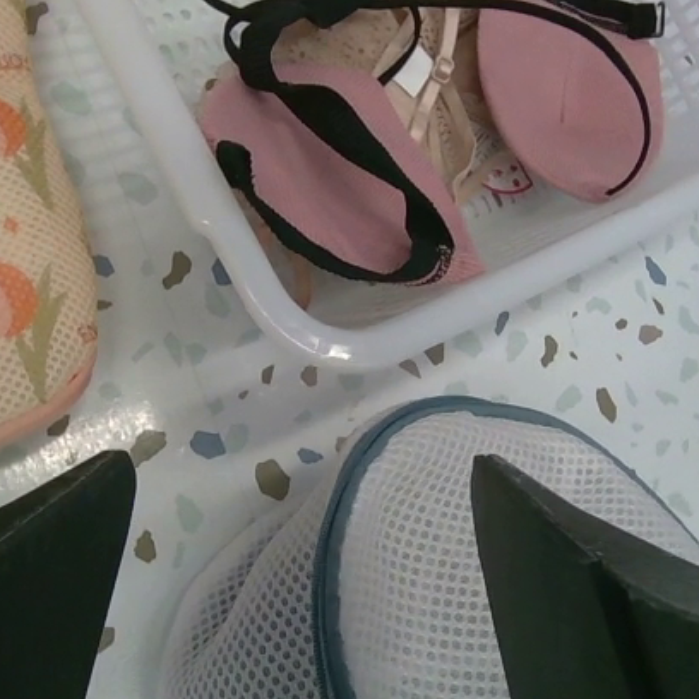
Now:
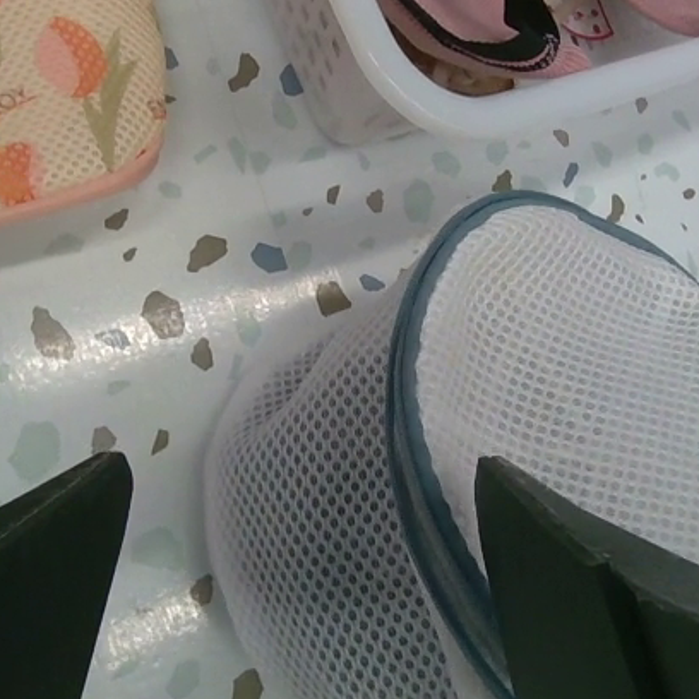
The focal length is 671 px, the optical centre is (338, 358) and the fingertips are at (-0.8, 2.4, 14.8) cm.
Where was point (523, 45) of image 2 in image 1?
[417, 262]
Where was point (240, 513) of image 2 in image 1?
out of view
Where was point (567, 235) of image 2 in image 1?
[468, 435]
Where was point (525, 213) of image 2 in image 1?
[429, 423]
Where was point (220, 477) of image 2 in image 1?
out of view
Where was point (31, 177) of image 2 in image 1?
out of view
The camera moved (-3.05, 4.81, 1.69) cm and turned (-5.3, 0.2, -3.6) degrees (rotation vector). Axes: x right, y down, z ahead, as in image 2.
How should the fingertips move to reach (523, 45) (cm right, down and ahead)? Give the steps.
Match in image 1: (417, 262)
Lens distortion: small
With the camera's turn undone = (417, 262) rotated by (5.3, -0.2, 3.6) degrees = (424, 203)
Parallax in y = 203 - 45 = 158 px
Pixels from centre = 203 - 358 = -155 px
Depth = (focal length * move down - pixels from centre * move ahead) / parallax = (671 * 4.81 - (-155) * 1.69) / 158 = (3227.51 - (-261.95)) / 158 = 3489.46 / 158 = 22.1 cm
Right of the camera = (x - centre x) * depth / focal length = (523 - 338) * 22.1 / 671 = 6.1 cm
Down from the camera = (y - centre y) * depth / focal length = (45 - 358) * 22.1 / 671 = -10.3 cm
Offset = (right, down, depth) - fingertips = (6.1, -10.3, 22.1) - (-0.8, 2.4, 14.8) = (6.9, -12.7, 7.3) cm
Between the fingers? no
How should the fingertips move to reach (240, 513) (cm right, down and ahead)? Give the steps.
Match in image 1: out of view, so can't triangulate
Depth ~ 21.9 cm
Right of the camera = (x - centre x) * depth / focal length = (240 - 338) * 21.9 / 671 = -3.2 cm
Down from the camera = (y - centre y) * depth / focal length = (513 - 358) * 21.9 / 671 = 5.1 cm
Offset = (right, down, depth) - fingertips = (-3.2, 5.1, 21.9) - (-0.8, 2.4, 14.8) = (-2.4, 2.7, 7.1) cm
Between the fingers? no
